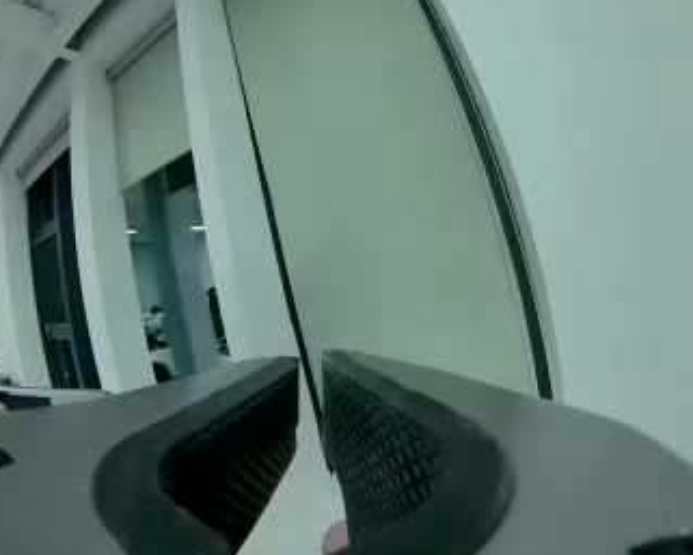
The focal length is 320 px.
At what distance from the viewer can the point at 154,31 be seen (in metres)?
1.169

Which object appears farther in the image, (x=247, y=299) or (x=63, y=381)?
(x=63, y=381)

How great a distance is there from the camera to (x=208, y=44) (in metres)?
0.926

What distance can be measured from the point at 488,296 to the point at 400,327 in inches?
11.01

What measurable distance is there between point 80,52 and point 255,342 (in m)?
1.899

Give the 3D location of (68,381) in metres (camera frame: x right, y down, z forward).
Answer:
(-2.201, 0.977, 2.163)

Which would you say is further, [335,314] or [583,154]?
[335,314]

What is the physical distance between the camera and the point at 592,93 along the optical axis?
21.10 inches

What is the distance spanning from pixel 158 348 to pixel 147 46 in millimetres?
1665

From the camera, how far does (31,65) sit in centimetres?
116.9

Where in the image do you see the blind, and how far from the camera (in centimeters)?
(368,163), 98.1 centimeters

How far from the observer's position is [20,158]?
1.909 meters

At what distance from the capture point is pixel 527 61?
0.568m

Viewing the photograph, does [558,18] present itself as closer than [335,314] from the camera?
Yes

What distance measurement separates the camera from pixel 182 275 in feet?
5.387

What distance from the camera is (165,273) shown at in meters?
1.665

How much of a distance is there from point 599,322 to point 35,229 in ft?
11.703

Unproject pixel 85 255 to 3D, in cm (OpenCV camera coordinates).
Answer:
(-128.8, -4.5, 134.3)
